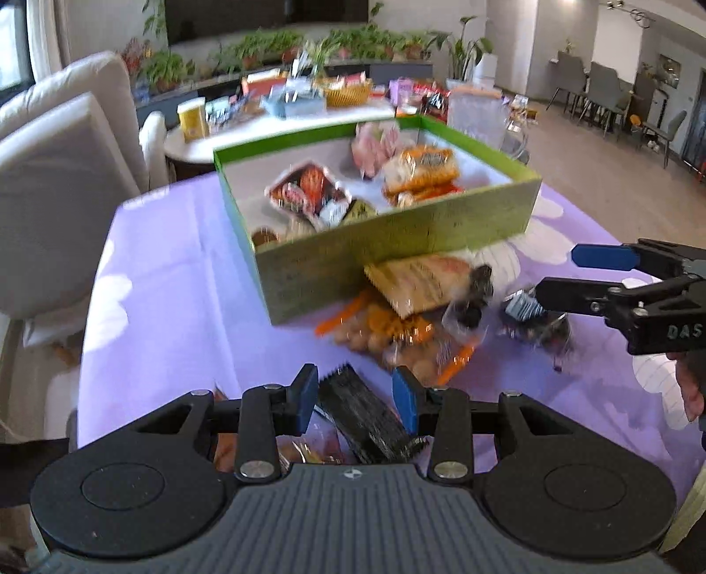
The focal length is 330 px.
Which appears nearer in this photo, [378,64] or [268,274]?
[268,274]

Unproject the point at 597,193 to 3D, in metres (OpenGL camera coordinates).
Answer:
(1.641, 0.686, -1.684)

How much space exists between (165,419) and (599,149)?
12.482ft

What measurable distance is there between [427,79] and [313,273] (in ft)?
9.857

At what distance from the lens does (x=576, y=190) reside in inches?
65.90

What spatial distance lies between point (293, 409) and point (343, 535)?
0.180 ft

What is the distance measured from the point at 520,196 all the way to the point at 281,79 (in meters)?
1.112

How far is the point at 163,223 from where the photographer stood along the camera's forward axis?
331 millimetres

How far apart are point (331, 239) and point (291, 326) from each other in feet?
0.233

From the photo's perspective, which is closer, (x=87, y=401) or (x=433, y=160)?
(x=87, y=401)

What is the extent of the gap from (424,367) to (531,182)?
21.0 cm

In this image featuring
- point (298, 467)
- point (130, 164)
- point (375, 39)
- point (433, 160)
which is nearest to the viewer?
point (298, 467)

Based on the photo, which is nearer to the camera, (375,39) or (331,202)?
(331,202)

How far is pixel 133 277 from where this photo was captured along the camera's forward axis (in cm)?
26.7

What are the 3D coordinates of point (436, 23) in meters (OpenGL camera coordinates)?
(0.775, 2.506, -2.201)

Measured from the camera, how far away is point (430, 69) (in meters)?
2.386

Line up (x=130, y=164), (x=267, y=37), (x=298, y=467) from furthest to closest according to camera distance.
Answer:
(x=267, y=37), (x=130, y=164), (x=298, y=467)

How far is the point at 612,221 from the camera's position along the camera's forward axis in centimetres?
145.3

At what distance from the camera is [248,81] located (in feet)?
3.383

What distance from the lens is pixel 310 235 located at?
19.5cm

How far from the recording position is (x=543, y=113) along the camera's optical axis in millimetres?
3065

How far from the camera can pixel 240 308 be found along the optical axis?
0.244 meters

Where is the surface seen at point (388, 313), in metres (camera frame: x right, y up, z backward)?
(0.024, -0.012, -0.215)
